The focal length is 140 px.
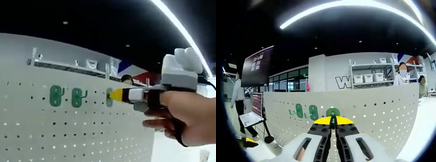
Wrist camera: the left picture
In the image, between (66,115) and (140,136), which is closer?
(66,115)

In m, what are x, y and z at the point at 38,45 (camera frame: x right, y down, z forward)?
(-1.420, -0.819, 2.685)

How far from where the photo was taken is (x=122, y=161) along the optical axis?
0.382m

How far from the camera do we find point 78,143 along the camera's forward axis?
11.66 inches

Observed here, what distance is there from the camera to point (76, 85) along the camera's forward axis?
0.316m

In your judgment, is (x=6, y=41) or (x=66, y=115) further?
(x=6, y=41)

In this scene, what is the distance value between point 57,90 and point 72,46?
3.139 metres

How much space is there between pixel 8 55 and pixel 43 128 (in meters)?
2.751

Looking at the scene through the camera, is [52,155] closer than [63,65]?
Yes

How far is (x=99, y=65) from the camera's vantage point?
3612mm

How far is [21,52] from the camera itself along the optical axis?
2.426 metres

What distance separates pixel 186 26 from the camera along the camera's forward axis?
2618 mm

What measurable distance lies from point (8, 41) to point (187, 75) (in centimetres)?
306.5

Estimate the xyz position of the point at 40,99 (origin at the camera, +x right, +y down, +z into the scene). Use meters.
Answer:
(-0.134, 0.033, 0.257)

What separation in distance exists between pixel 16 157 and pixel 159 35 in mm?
3389

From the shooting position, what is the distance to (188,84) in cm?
20.0

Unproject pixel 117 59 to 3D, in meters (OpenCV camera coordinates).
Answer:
(0.264, -0.641, 4.060)

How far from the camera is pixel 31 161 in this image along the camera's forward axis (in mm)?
220

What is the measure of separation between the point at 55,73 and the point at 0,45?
2824mm

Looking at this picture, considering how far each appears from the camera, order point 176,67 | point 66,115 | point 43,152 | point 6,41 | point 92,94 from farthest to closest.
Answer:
point 6,41
point 92,94
point 66,115
point 43,152
point 176,67

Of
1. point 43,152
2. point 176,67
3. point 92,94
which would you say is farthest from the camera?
point 92,94

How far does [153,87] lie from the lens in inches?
8.95

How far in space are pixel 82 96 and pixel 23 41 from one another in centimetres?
287.4
